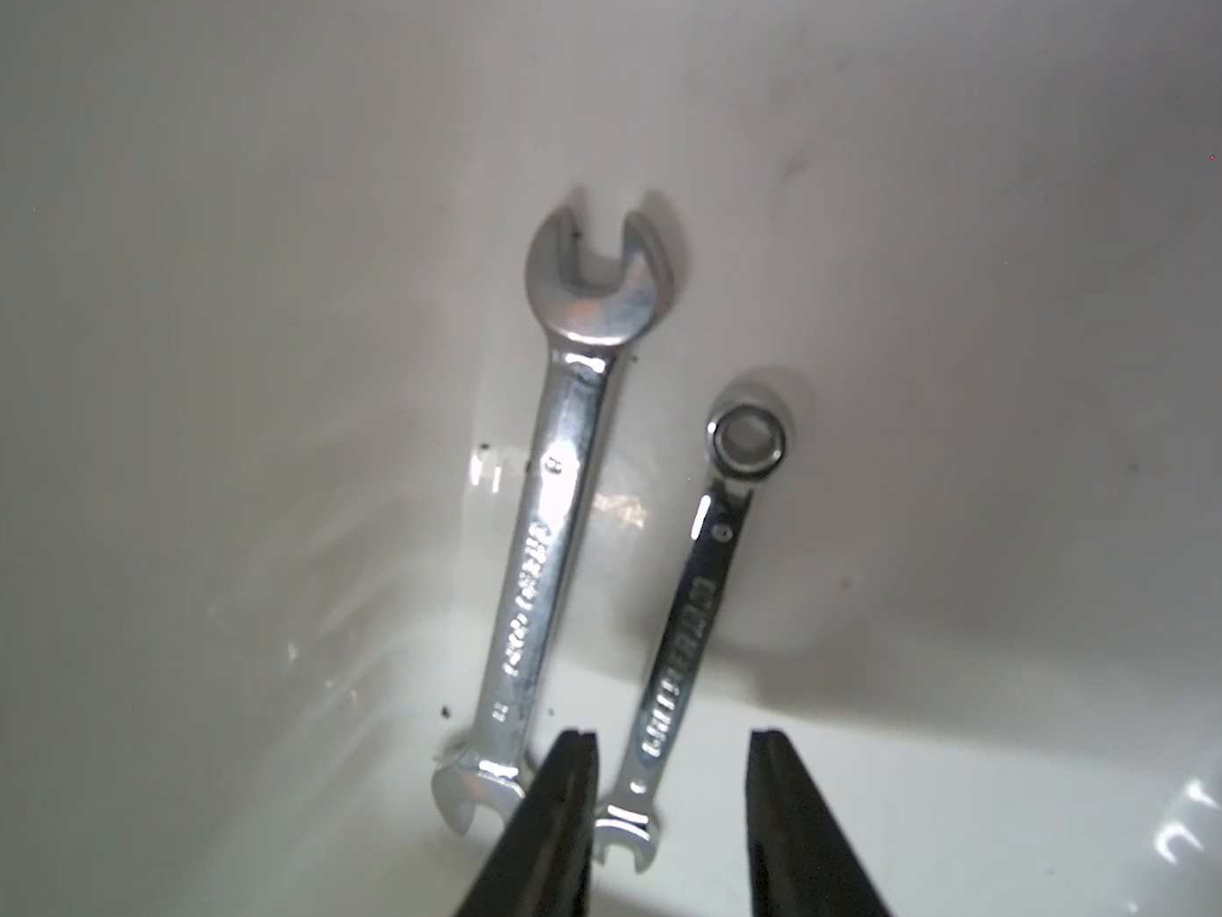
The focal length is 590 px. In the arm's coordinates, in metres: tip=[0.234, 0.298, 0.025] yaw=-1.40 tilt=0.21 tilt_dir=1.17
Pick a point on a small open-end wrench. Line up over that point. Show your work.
Small open-end wrench: pixel (593, 319)
Spot straight below the gripper: (672, 701)
Offset right in the picture ≈ -0.012 m
Offset up in the picture ≈ 0.064 m
Picture right, in the arm's axes = (cos(yaw), sin(yaw)) = (cos(-1.40), sin(-1.40)) = (0.170, -0.985)
Picture up, in the arm's axes = (-sin(yaw), cos(yaw)) = (0.985, 0.170)
Move = offset right × picture right + offset up × picture up = -0.012 × (0.170, -0.985) + 0.064 × (0.985, 0.170) = (0.061, 0.023) m
New position = tip + move = (0.234, 0.298) + (0.061, 0.023) = (0.295, 0.321) m
Length of the move = √(0.061² + 0.023²) = 0.065 m
Lined up before moving (within 0.02 m)? 0.065 ≥ 0.02, so no
